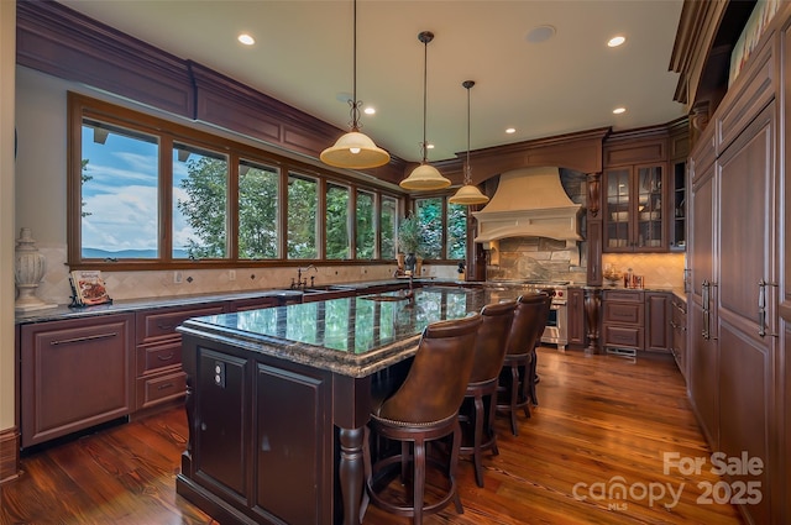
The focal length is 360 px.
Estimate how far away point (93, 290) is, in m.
2.836
